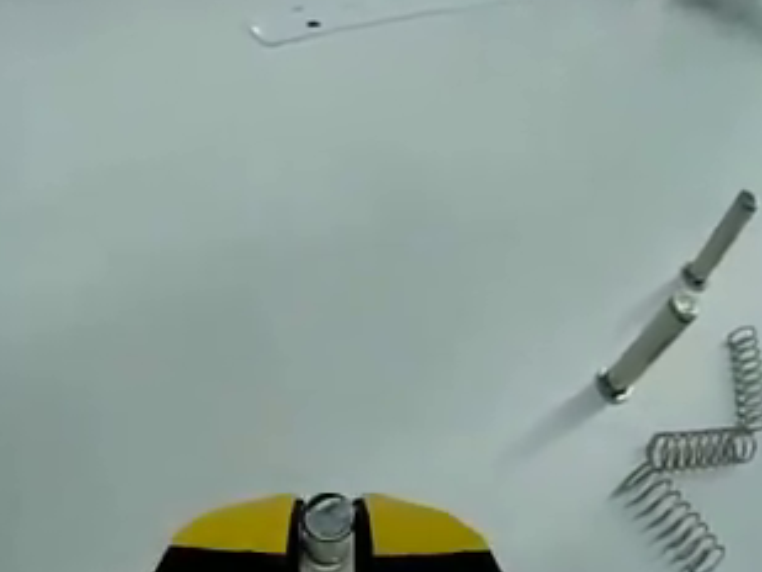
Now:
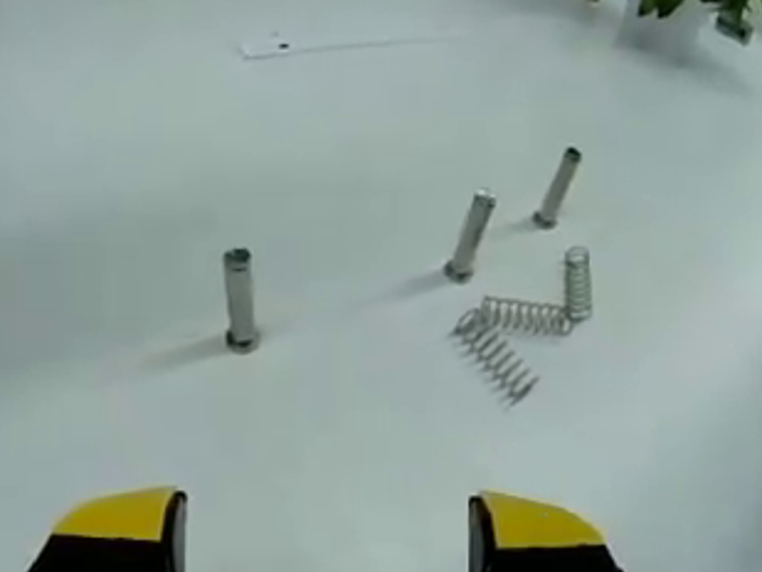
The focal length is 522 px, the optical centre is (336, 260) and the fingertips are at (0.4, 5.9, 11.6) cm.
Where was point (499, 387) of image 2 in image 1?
[673, 560]
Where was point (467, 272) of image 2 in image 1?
[625, 388]
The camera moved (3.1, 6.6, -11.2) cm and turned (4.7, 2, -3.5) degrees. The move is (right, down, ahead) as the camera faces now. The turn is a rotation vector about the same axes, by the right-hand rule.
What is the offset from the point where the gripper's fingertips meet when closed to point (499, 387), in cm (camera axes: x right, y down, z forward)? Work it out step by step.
In image 1: (673, 560)
Lens distortion: too large to triangulate
Depth ~ 24.3 cm
Right of the camera ~ 8.1 cm
Down from the camera ~ 6.3 cm
Offset = (right, down, depth) - fingertips = (8.1, 6.3, 24.3) - (0.4, 5.9, 11.6) = (7.7, 0.4, 12.7) cm
Between the fingers? no
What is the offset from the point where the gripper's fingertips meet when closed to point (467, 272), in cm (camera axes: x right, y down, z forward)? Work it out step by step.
In image 1: (625, 388)
Lens distortion: too large to triangulate
Depth ~ 29.1 cm
Right of the camera ~ 7.5 cm
Down from the camera ~ 0.7 cm
Offset = (right, down, depth) - fingertips = (7.5, 0.7, 29.1) - (0.4, 5.9, 11.6) = (7.1, -5.2, 17.5) cm
Between the fingers? no
